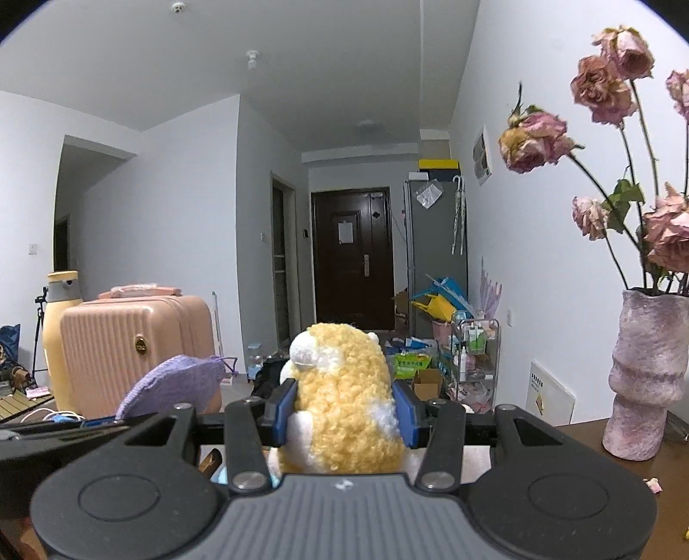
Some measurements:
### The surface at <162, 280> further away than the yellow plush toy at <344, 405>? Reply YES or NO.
YES.

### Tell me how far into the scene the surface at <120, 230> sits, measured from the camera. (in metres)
Around 2.832 metres.

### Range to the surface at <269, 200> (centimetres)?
Around 333.2 centimetres.

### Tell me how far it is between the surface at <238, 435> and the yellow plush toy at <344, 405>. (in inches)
Around 2.1 inches.

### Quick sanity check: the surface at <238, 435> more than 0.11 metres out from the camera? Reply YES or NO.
NO.

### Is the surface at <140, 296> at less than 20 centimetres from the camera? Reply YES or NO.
NO.

